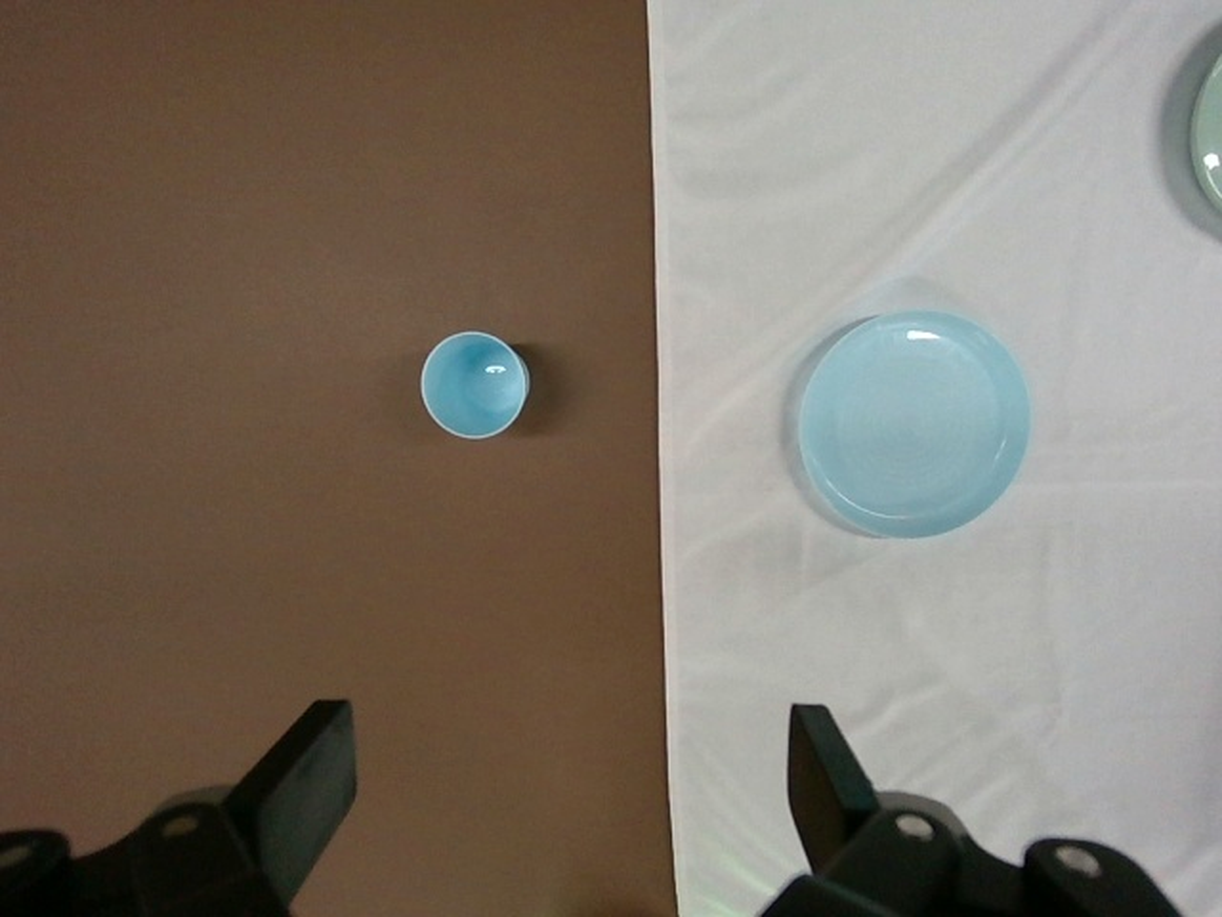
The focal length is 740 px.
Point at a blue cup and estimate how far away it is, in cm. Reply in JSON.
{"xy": [474, 383], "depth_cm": 60.5}
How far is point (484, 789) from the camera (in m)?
0.670
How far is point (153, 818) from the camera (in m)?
0.105
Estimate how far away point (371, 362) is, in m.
0.616
